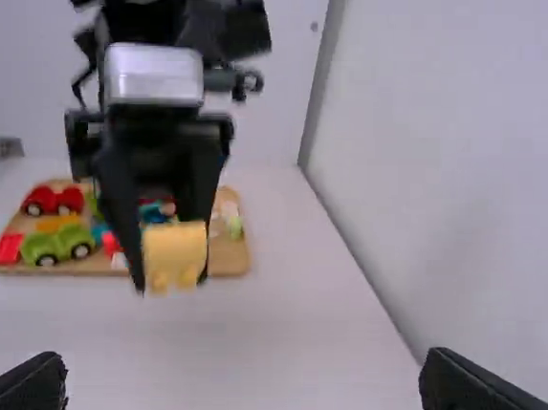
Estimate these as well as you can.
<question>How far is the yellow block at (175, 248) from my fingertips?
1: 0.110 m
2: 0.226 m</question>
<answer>1</answer>
